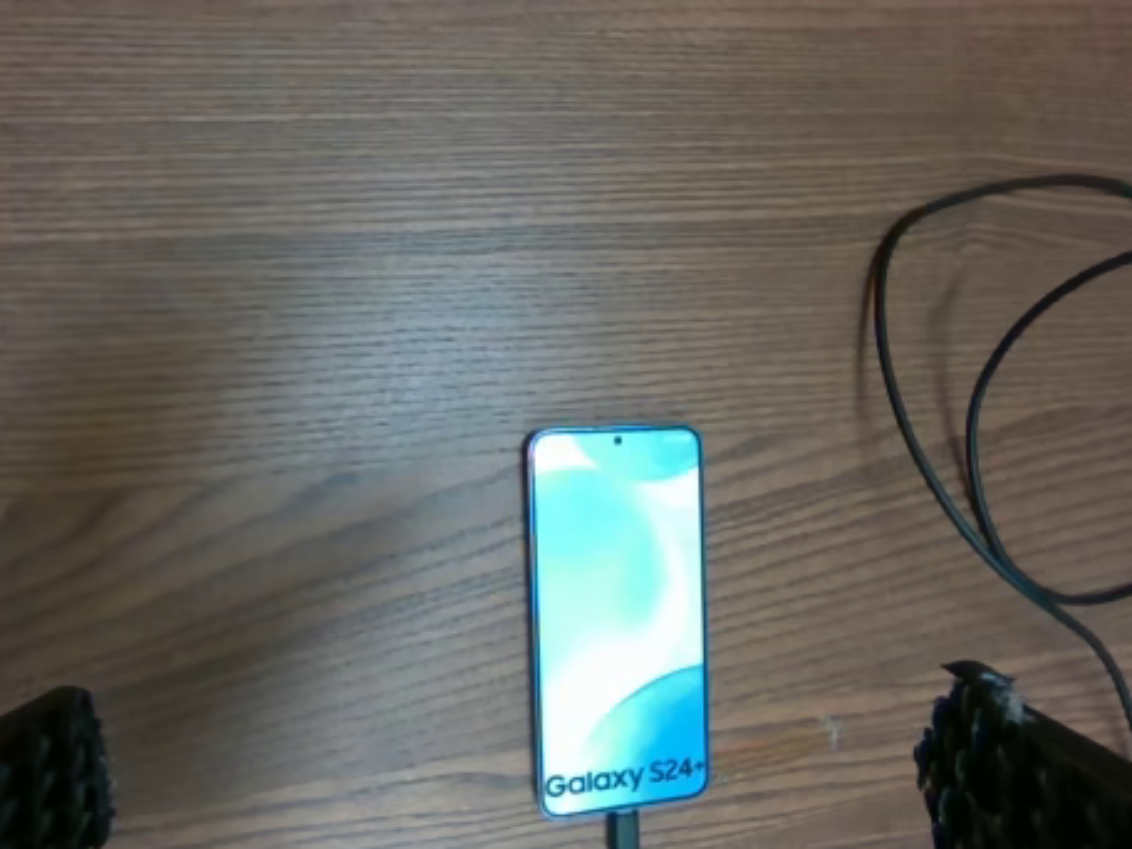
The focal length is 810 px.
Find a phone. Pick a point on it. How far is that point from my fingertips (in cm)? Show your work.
Where the fingertips would meet: at (484, 732), depth ≈ 9.5 cm
Phone: at (615, 474), depth ≈ 32.8 cm
Forward = object depth - fingertip depth = 32.8 - 9.5 = 23.3 cm
Right of the fingertips ≈ 5.1 cm
Down from the fingertips ≈ -2.3 cm
Straight-line distance = √(forward² + right² + down²) = √(23.3² + 5.1² + (-2.3)²) = 24.0 cm
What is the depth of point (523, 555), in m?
0.328
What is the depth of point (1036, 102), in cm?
38.8
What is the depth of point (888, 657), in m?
0.373
